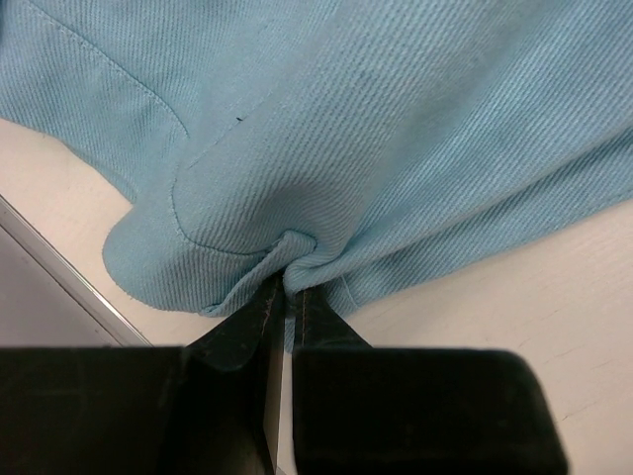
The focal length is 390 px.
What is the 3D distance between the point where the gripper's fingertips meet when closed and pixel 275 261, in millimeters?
29

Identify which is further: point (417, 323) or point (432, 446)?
point (417, 323)

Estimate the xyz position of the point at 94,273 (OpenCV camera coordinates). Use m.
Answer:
(-0.095, 0.014, 0.171)

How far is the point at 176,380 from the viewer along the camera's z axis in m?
0.038

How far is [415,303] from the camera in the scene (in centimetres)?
14.7

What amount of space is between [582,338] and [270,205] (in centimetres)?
12.3

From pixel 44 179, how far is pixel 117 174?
1.45 inches

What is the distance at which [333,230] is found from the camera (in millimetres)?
114

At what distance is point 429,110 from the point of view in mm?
97

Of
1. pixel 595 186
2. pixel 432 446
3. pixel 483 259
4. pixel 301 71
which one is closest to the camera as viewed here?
pixel 432 446

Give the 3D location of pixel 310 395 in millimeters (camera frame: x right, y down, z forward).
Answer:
(0, 13, 33)

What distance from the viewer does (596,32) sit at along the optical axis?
0.097 meters

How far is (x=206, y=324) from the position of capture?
0.169 metres

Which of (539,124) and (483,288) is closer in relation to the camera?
(539,124)

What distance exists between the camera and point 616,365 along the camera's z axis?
0.140m

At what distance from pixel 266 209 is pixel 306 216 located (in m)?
0.012

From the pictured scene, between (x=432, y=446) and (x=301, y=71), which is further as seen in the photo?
(x=301, y=71)

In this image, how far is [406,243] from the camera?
120 millimetres

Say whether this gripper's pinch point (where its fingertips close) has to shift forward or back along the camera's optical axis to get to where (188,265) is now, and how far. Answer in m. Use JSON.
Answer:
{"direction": "back", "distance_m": 0.033}

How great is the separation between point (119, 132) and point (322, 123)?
8.9 centimetres

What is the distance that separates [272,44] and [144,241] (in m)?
0.070

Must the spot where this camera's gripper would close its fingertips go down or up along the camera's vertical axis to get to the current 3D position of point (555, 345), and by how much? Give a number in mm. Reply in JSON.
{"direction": "down", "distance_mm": 22}

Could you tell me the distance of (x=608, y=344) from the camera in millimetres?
138

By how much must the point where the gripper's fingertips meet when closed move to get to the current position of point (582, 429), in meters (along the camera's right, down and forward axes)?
(0.114, 0.058, 0.003)

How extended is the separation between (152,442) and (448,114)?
0.101 m

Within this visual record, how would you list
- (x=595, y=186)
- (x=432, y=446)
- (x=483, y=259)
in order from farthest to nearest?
1. (x=483, y=259)
2. (x=595, y=186)
3. (x=432, y=446)

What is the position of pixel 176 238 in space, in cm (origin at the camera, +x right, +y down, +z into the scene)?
(-3.8, -0.1, 11.2)
